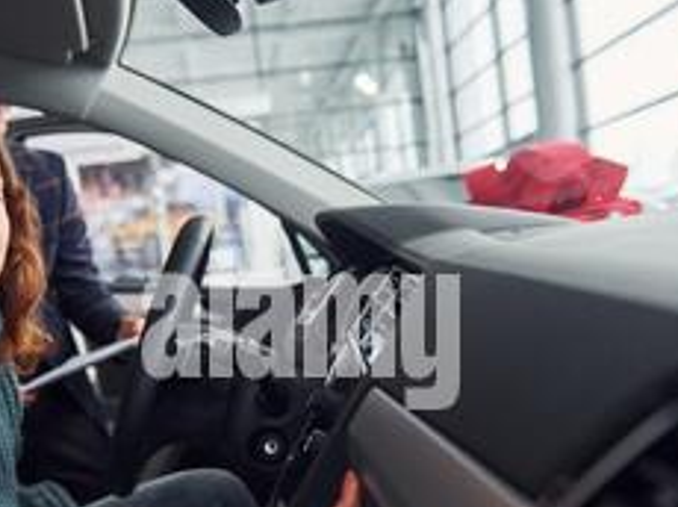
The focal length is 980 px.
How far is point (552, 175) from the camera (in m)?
1.798
